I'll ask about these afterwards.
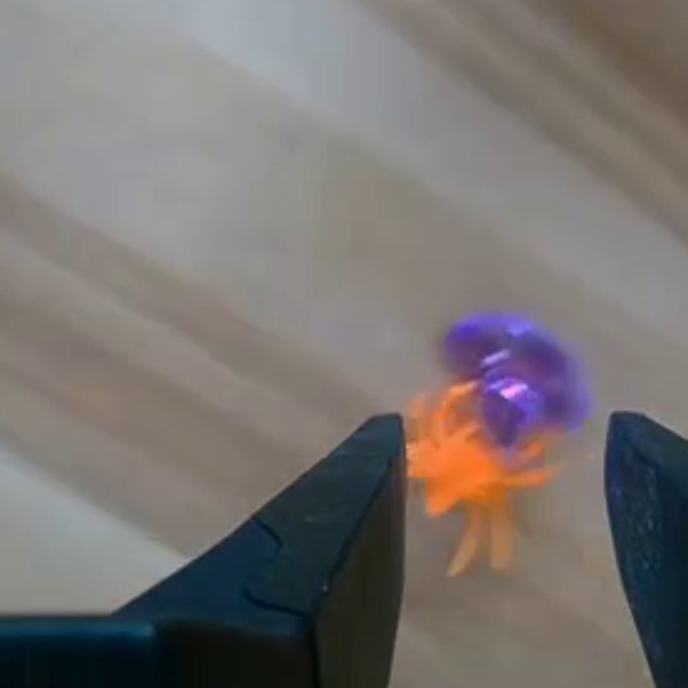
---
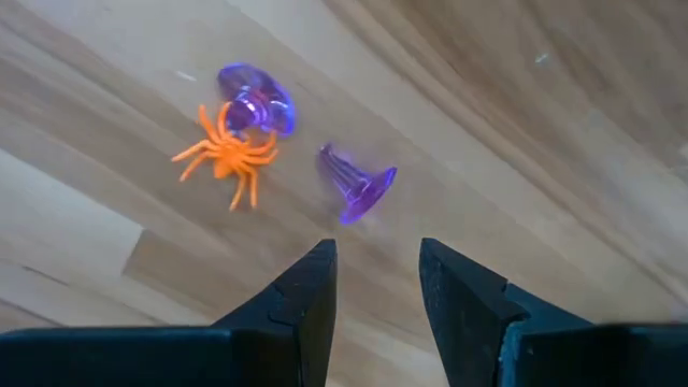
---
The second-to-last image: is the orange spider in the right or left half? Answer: right
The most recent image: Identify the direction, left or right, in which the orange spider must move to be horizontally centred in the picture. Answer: right
